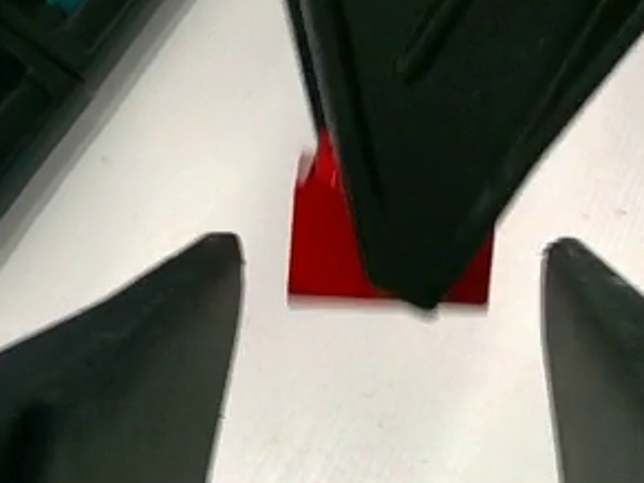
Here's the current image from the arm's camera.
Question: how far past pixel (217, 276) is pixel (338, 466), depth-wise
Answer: 0.229 m

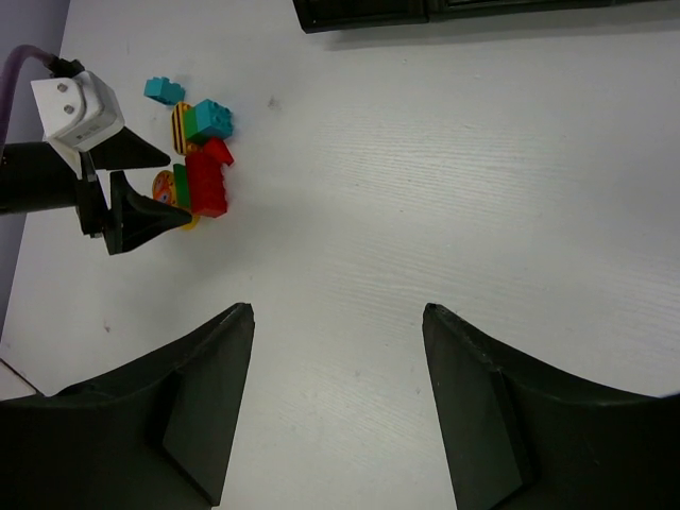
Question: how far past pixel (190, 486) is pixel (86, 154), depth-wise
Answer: 0.231 m

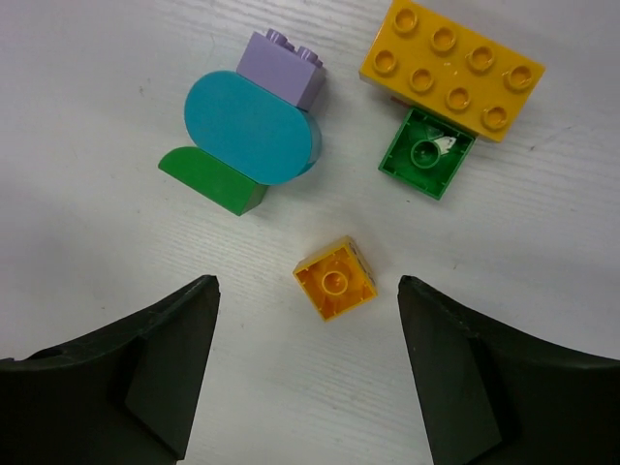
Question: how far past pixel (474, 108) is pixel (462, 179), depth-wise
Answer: 0.042 m

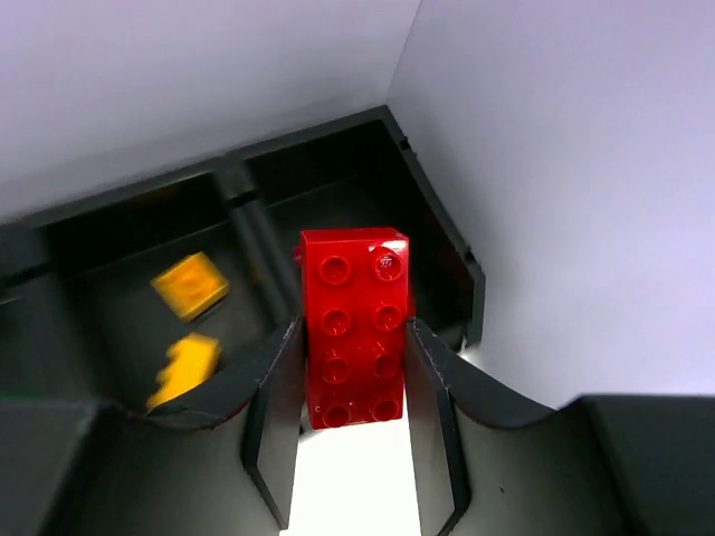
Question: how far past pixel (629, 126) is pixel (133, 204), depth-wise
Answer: 0.073 m

